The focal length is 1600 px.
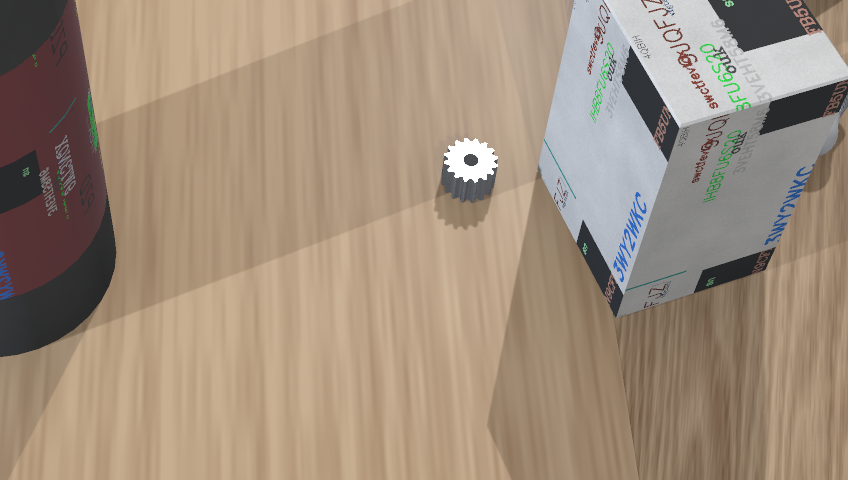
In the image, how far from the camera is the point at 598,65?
1.867ft

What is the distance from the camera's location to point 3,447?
0.57m

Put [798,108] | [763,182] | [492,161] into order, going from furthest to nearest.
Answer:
1. [492,161]
2. [763,182]
3. [798,108]

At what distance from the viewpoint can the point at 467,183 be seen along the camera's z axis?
638 mm

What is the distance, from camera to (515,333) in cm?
61.6

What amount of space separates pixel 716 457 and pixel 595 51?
157mm

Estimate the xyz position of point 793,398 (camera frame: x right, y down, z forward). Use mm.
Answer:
(141, 60, 609)

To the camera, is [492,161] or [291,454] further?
[492,161]

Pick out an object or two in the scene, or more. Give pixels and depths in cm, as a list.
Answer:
- gear (469, 170): 63.9 cm

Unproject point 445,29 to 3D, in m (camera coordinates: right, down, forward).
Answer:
(0.009, -0.092, 0.699)

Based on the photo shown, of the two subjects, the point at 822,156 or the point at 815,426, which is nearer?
the point at 815,426

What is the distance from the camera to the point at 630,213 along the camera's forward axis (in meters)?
0.58

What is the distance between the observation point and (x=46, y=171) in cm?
52.2

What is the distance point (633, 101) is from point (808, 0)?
211mm

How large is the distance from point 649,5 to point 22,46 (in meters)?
0.21

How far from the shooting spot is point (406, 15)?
2.301ft

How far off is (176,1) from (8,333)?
184mm

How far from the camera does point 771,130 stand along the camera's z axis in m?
0.55
